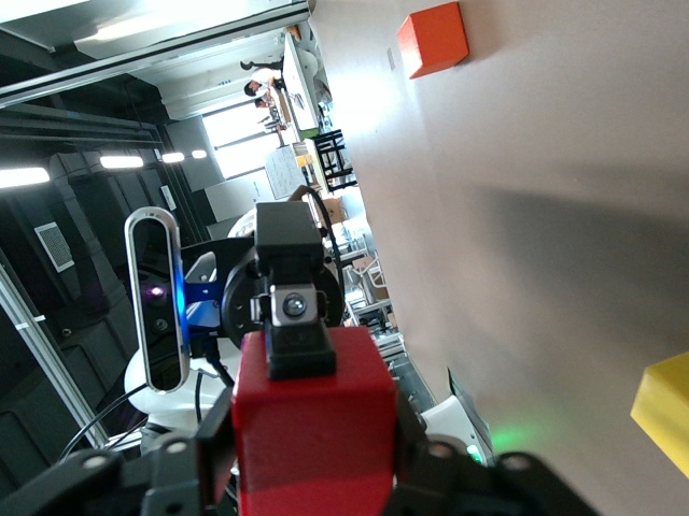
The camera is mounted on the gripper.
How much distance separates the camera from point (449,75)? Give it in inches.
Somewhere near 17.6 inches.
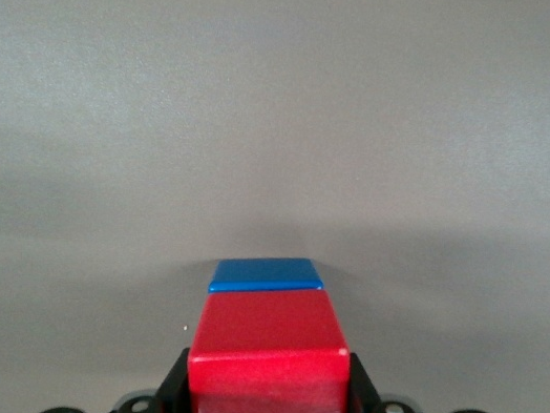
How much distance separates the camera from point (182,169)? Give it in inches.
Somewhere near 8.5 inches.
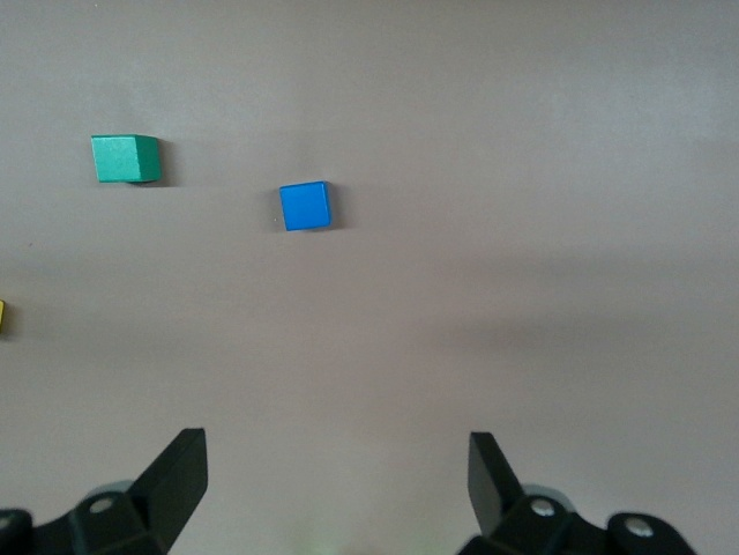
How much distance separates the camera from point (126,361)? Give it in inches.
Somewhere near 23.3 inches.
